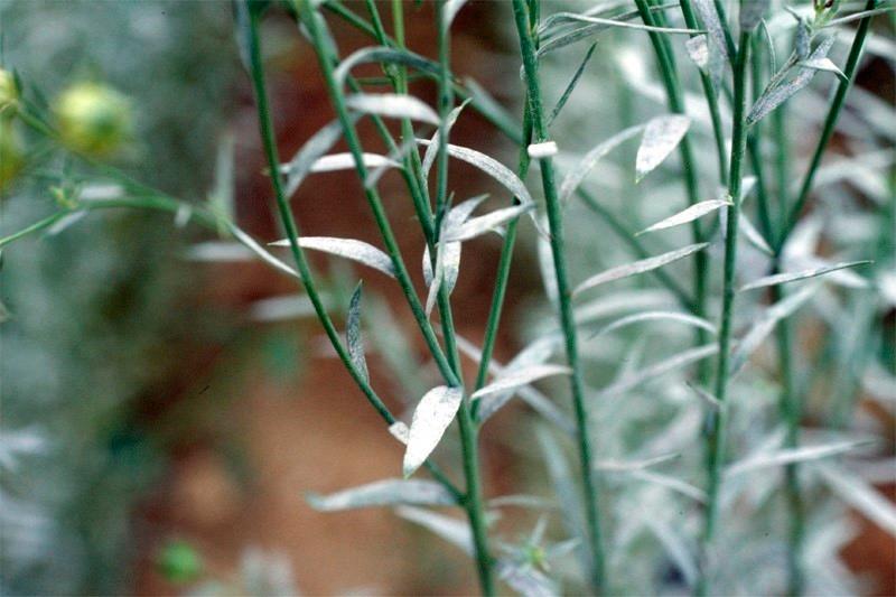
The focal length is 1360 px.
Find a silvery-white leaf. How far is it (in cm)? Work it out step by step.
Position in the image: (385, 495)
Edges: (308, 501), (449, 492)
Span in pixels = sqrt((449 - 308)^2 + (501 - 492)^2) = 141 px
True span ≈ 2.2 cm
Distance from the camera = focal length * true span / span in pixels = 1360 * 2.2 / 141 = 21.2 cm
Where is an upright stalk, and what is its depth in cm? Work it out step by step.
Position in the image: (728, 305)
Edges: (706, 591), (746, 31)
Span in pixels = sqrt((746 - 706)^2 + (591 - 31)^2) = 561 px
True span ≈ 8.4 cm
Distance from the camera = focal length * true span / span in pixels = 1360 * 8.4 / 561 = 20.4 cm
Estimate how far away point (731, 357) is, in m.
0.217
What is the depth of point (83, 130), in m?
0.252
